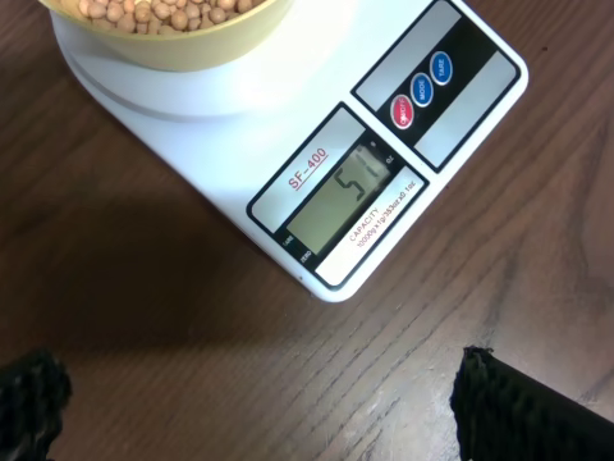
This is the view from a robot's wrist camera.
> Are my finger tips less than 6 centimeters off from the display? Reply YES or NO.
NO
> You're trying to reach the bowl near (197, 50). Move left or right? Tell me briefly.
left
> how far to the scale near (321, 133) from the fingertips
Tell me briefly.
About 12.3 centimeters.
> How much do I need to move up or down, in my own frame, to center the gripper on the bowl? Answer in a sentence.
It's 6.5 centimeters up.
